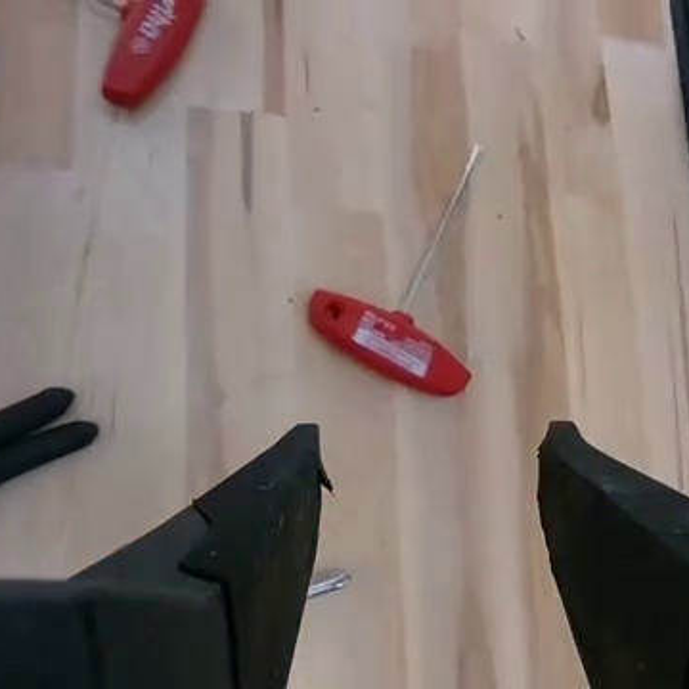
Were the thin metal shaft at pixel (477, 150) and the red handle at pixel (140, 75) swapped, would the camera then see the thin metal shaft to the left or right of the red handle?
Left.

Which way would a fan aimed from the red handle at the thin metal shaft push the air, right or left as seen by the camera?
Right.

